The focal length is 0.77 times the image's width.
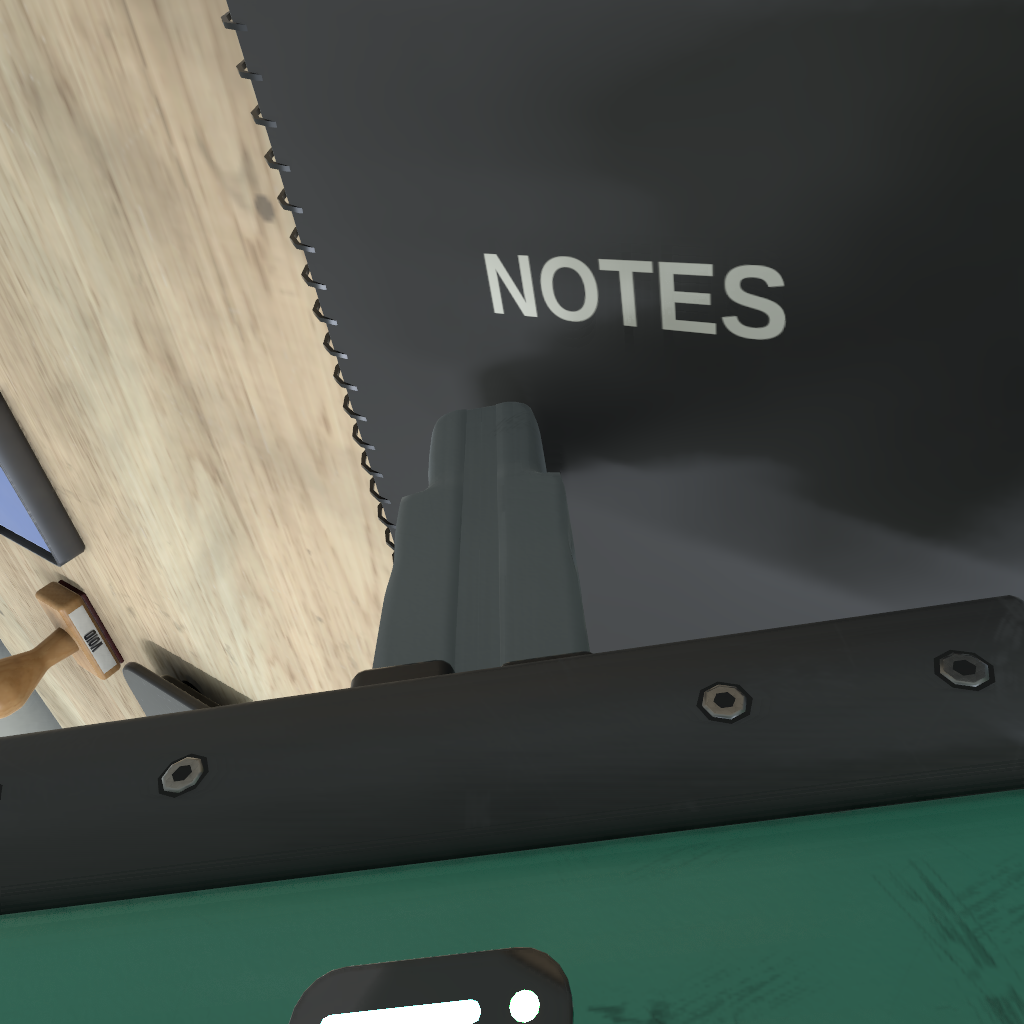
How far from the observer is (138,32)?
0.182m

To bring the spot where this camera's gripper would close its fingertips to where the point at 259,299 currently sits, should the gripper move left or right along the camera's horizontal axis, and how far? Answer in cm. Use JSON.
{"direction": "left", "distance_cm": 6.3}

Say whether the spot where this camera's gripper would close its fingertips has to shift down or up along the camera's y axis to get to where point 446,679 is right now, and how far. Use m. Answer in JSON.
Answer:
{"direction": "down", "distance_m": 0.030}

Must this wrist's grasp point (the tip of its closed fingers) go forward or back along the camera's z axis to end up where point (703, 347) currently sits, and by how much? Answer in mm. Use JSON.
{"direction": "back", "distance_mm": 33}

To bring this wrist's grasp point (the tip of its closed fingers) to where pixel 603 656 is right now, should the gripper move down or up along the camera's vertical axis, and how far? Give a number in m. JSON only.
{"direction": "down", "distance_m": 0.027}

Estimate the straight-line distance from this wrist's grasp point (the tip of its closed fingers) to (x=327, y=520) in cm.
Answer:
10.8

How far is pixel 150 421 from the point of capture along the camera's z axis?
289mm

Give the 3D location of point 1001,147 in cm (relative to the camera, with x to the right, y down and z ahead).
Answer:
(5.7, -4.3, 9.4)

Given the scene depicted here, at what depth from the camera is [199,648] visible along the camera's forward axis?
15.74 inches

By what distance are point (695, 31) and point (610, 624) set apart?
0.119 m

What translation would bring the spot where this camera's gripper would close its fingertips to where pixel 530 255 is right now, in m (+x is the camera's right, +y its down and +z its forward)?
(0.008, -0.032, -0.024)

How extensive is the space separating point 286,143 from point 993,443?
0.450 feet

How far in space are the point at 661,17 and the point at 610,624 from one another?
0.120m

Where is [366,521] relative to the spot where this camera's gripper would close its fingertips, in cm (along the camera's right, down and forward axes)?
(-4.0, 1.6, 7.9)

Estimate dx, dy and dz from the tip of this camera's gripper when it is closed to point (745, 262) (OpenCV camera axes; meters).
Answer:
(0.039, -0.024, -0.045)

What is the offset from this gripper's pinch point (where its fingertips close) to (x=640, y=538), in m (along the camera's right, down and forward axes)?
(0.031, 0.018, -0.001)

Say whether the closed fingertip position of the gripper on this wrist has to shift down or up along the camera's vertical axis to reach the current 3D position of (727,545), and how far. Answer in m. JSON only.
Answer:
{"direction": "down", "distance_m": 0.019}

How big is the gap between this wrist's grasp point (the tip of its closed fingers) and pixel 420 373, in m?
0.025

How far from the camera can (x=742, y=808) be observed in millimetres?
63

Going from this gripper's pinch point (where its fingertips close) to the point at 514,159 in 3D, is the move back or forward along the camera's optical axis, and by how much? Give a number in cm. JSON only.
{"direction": "back", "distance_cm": 3.3}
